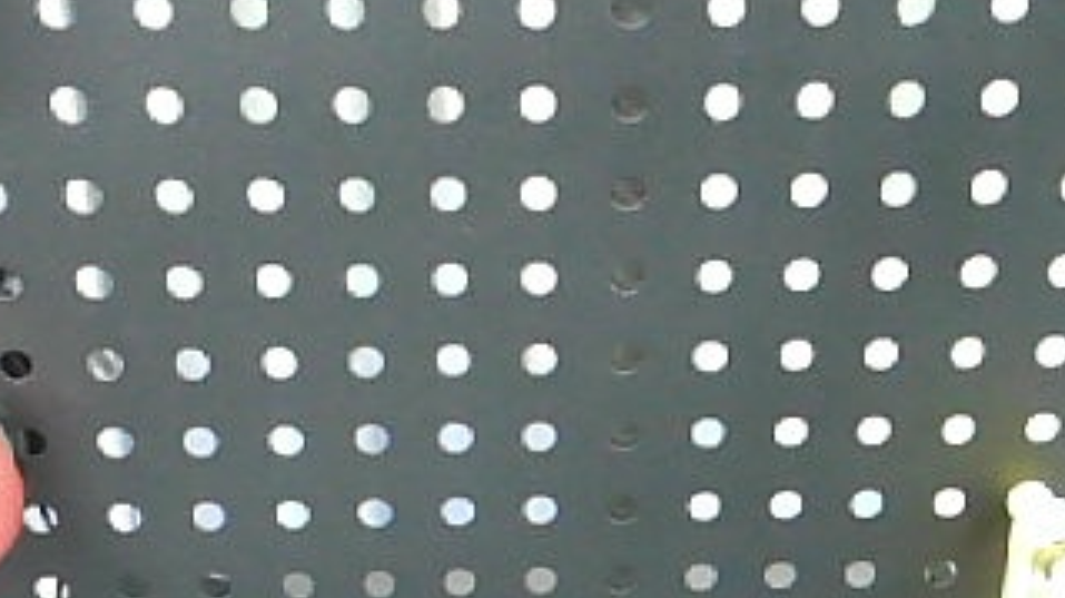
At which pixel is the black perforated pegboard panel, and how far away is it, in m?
(242, 532), 0.316 m
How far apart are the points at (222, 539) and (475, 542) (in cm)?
4.9
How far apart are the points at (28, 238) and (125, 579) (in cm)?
6.9
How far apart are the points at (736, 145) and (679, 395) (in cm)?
4.8
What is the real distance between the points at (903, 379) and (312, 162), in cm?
11.4
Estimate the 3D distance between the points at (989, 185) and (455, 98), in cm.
9.4
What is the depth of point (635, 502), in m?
0.316
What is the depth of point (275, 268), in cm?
29.1
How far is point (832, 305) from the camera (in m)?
0.297
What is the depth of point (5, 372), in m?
0.298
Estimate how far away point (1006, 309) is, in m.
0.299
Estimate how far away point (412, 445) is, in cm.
30.9
